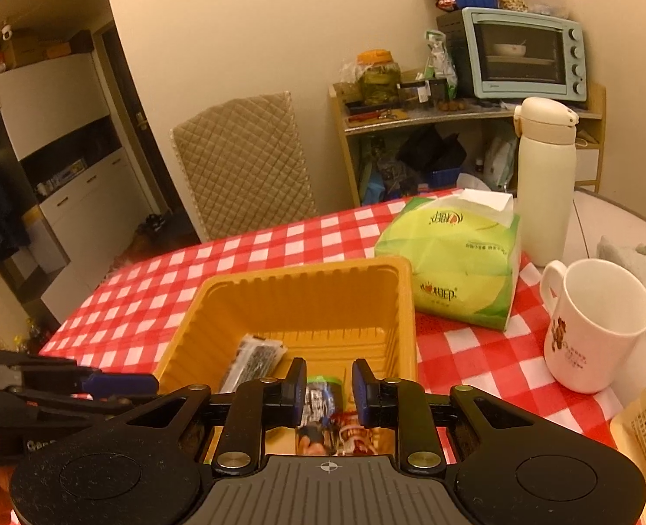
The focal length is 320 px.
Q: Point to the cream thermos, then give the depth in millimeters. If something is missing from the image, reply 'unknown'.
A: (544, 179), 268 mm
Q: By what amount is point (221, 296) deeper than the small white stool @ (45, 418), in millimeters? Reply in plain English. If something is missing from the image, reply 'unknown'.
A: unknown
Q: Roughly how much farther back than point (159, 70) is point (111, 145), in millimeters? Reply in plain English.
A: Roughly 1452 mm farther from the camera.
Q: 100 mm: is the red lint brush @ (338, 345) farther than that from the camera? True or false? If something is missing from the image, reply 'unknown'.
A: unknown
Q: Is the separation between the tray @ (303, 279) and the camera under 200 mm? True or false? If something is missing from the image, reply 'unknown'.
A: False.
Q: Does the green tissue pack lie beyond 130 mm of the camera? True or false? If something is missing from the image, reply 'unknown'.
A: True.
